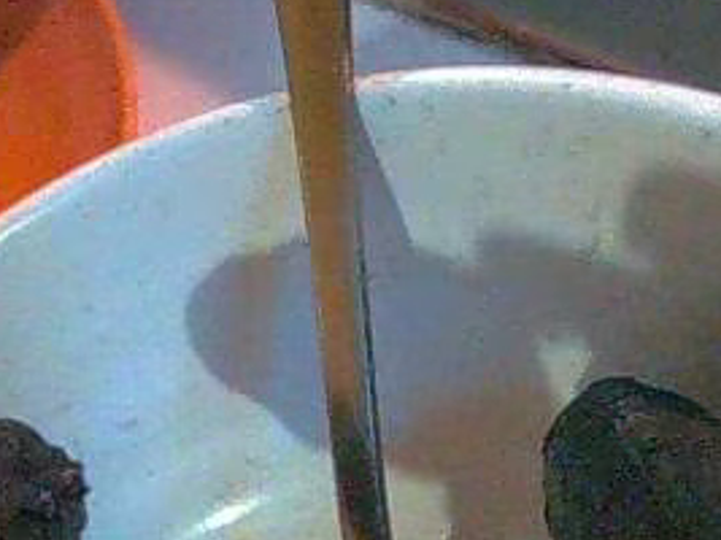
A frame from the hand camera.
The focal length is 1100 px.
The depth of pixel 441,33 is twenty-one centimetres.
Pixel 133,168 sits twelve centimetres from the camera.
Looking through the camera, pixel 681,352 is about eleven centimetres away.
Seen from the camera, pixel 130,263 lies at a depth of twelve centimetres.
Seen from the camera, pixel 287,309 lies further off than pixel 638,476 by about three centimetres.
